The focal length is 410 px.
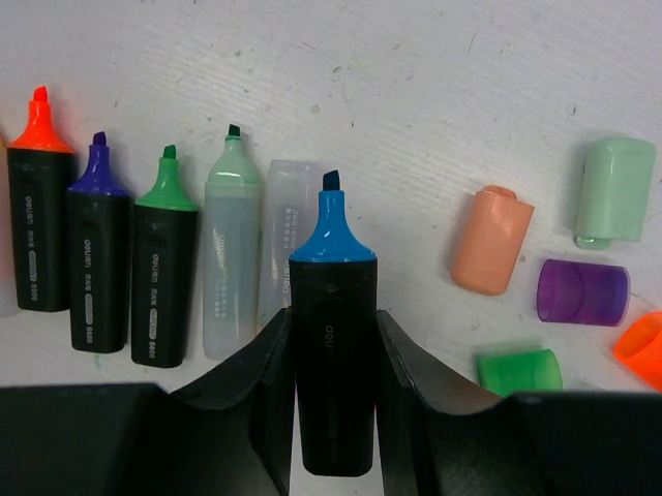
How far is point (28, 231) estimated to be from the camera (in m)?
0.18

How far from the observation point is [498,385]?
0.17m

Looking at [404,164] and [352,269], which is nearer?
[352,269]

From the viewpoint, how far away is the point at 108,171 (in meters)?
0.18

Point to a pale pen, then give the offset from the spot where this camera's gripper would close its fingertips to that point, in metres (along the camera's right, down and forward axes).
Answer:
[230, 253], offset (-0.045, -0.018, 0.024)

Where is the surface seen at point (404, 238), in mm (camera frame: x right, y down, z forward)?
(29, -7, 180)

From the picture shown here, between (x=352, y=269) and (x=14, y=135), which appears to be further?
(x=14, y=135)

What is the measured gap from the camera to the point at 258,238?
6.97 inches

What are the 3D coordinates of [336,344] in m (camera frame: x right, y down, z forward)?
(-0.001, 0.027, 0.123)

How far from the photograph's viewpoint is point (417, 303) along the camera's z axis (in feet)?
0.60

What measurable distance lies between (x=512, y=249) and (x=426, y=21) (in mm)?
102

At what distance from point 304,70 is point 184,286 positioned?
10.9 centimetres

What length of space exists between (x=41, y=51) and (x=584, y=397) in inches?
9.44

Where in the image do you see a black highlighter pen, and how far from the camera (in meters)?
(332, 351), 0.123 meters

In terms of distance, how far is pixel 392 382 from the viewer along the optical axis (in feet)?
0.32

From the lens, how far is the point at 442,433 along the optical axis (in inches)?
2.37

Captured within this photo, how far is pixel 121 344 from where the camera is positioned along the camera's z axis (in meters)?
0.19

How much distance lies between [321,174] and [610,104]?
0.411 ft
